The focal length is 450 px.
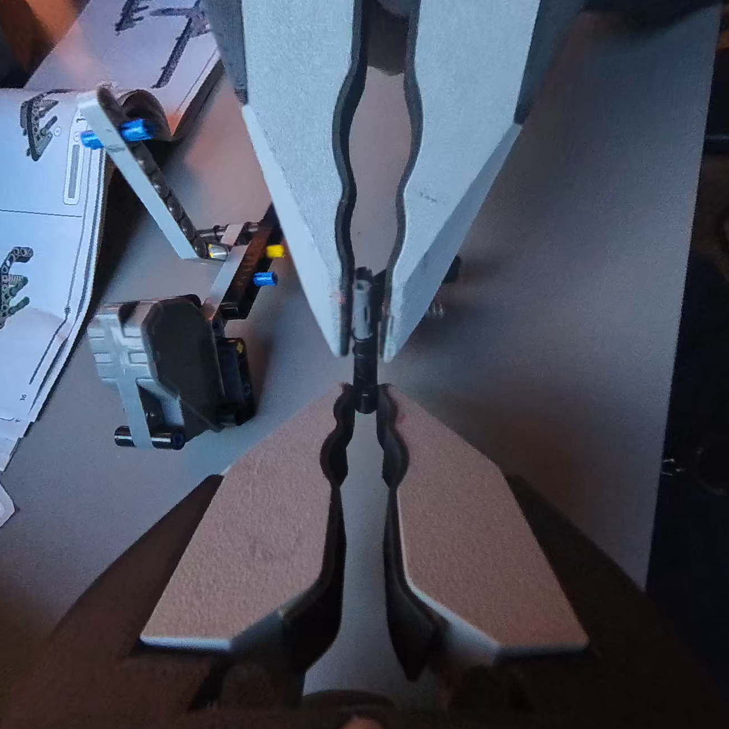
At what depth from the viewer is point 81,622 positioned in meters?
0.062

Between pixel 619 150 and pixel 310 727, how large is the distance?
244 mm

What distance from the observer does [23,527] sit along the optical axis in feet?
0.560

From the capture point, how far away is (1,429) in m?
0.194

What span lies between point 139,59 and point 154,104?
0.085 m

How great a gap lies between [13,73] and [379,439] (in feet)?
1.150

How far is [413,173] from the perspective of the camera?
0.114 meters

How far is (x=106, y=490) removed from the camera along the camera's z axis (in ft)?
0.568

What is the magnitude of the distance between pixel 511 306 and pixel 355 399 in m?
0.083

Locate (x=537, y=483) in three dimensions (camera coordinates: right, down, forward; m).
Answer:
(0.059, 0.042, 0.149)

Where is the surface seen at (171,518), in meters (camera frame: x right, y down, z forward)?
(-0.036, 0.029, 0.081)

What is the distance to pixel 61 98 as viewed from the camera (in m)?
0.239

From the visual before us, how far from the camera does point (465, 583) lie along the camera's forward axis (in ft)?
0.222

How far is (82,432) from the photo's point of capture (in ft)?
0.616

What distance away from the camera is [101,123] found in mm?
144

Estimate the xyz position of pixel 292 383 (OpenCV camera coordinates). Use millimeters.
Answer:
(-29, 10, 184)
